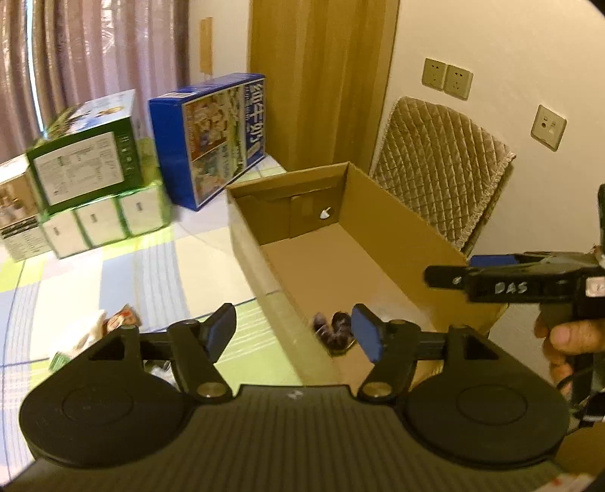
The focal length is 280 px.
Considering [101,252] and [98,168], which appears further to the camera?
[101,252]

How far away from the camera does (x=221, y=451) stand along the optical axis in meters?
0.040

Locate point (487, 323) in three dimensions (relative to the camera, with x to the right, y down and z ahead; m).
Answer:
(0.221, 0.096, 0.258)

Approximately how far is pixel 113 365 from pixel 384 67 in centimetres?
100.8

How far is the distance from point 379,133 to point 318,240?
64.6 cm

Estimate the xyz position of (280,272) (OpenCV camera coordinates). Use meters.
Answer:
(-0.022, 0.051, 0.436)

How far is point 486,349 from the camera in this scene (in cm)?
7.0

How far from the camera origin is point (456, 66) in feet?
1.936

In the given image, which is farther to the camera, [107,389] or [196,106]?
[196,106]

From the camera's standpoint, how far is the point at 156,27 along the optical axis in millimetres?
936

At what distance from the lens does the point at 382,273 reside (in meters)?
0.447

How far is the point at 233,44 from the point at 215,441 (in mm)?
833

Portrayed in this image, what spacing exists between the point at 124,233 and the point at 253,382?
357mm

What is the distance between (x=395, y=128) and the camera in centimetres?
80.5

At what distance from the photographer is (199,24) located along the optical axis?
790 millimetres

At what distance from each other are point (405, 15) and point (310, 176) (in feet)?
2.419

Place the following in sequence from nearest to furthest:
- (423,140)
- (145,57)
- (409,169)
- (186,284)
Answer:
(186,284) → (423,140) → (409,169) → (145,57)

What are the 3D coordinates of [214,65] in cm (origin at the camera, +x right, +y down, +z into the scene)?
(-27.8, -59.8, 80.9)

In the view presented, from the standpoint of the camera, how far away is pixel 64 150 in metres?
0.315

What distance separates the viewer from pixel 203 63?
0.848m

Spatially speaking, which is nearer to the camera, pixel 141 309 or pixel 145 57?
pixel 141 309

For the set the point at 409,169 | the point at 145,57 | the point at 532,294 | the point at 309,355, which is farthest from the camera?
the point at 145,57

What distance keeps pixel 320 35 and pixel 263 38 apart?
16.9cm
